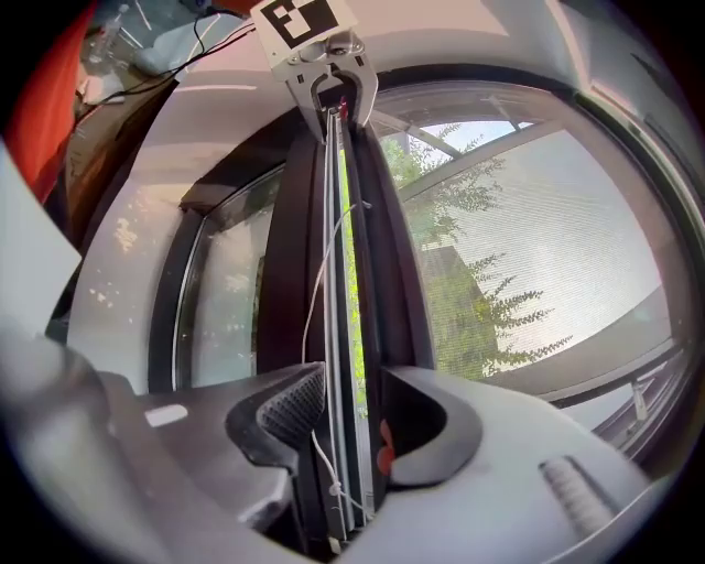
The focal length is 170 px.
How much distance lies between pixel column 280, row 246 and pixel column 485, row 163, point to point?
A. 0.607 meters
B. 1.317 meters
A.
When you look at this picture and think about how far things are from the camera, which would you say is nearer, pixel column 264, row 197 or pixel column 280, row 246?
A. pixel column 264, row 197
B. pixel column 280, row 246
B.
What's the camera depth reading for pixel column 485, row 163?
A. 1.495 meters
B. 0.732 meters
C. 0.358 meters
C.
What distance separates pixel column 221, row 215 from pixel column 206, row 296?
A. 0.202 meters
B. 0.367 meters
B.
